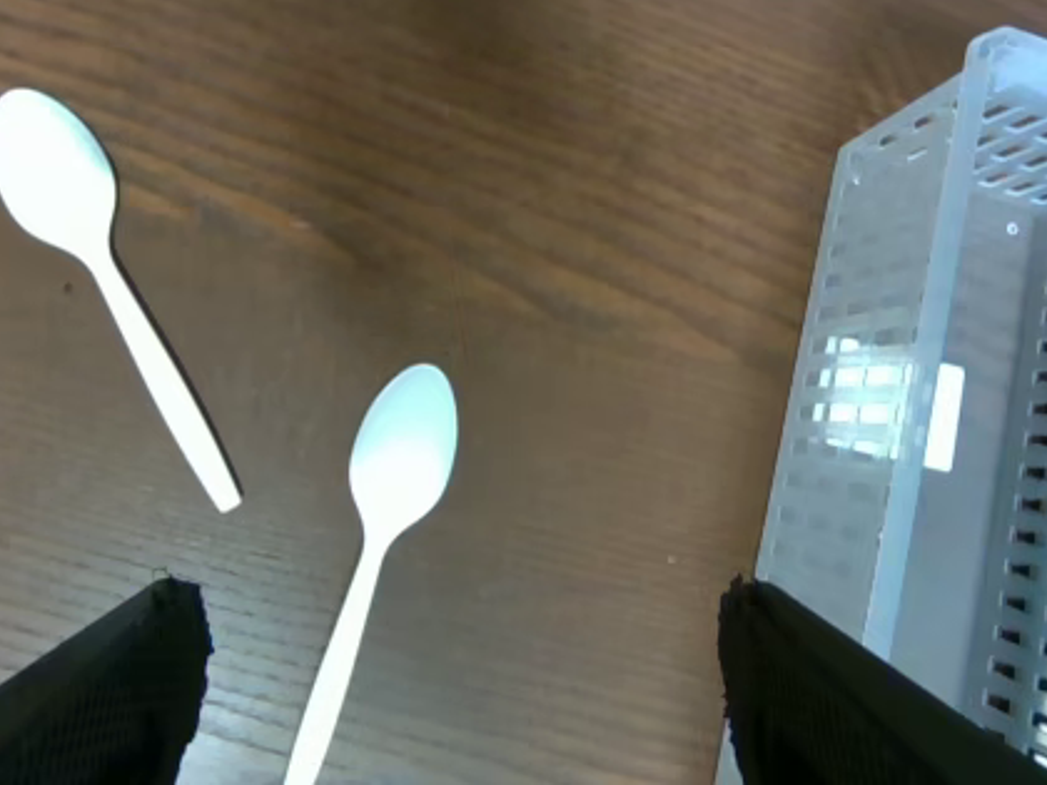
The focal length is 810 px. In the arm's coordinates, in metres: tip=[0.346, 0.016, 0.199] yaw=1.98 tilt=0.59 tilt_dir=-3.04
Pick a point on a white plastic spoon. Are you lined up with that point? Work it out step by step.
White plastic spoon: at (46, 158)
Where the gripper would land: (341, 483)
Error right in the image ≈ -0.107 m
Error up in the image ≈ 0.115 m
Image right, in the arm's axes = (cos(yaw), sin(yaw)) = (cos(1.98), sin(1.98)) = (-0.398, 0.917)
Image up, in the arm's axes = (-sin(yaw), cos(yaw)) = (-0.917, -0.398)
Move = error right × image right + error up × image up = -0.107 × (-0.398, 0.917) + 0.115 × (-0.917, -0.398) = (-0.063, -0.144) m
Goal = tip + move = (0.346, 0.016) + (-0.063, -0.144) = (0.283, -0.128) m
Distance to move = √((-0.063)² + (-0.144)²) = 0.157 m
Lined up (within 0.02 m)? 0.157 ≥ 0.02, so no
